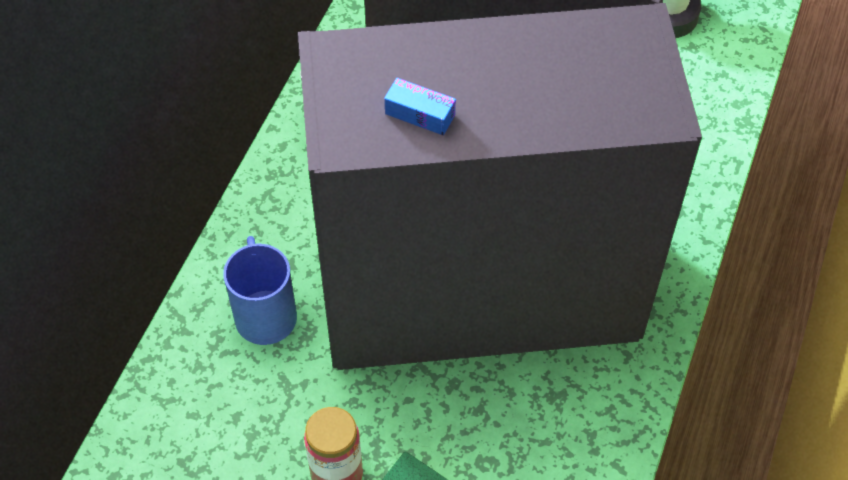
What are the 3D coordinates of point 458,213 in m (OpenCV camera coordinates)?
(0.036, -0.028, 1.395)

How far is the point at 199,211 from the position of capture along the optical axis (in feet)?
7.164

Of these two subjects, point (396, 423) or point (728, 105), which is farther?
point (728, 105)

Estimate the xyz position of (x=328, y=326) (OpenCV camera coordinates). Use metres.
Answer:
(-0.113, 0.103, 1.575)

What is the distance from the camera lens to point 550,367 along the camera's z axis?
65.62 inches

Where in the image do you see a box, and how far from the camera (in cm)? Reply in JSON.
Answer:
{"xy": [420, 106], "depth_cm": 131.8}

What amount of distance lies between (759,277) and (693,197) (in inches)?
31.66

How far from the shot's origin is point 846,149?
2.717 m

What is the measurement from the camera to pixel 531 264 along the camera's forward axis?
4.915ft

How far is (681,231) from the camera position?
5.831 feet

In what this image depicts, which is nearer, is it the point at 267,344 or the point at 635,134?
the point at 635,134

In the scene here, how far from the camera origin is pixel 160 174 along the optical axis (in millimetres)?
1984

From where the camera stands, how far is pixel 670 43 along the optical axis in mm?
1398

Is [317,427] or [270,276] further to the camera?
[270,276]

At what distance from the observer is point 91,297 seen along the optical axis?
74.23 inches

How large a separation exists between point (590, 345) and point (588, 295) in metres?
0.130

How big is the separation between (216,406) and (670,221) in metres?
0.601

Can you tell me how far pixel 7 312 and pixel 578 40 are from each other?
79.3 cm
